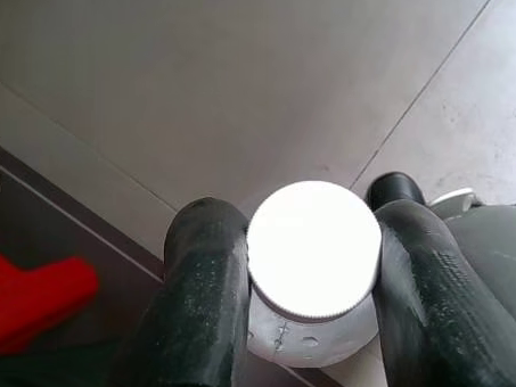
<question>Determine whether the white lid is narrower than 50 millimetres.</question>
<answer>Yes</answer>
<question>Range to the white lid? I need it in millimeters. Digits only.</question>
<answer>91</answer>
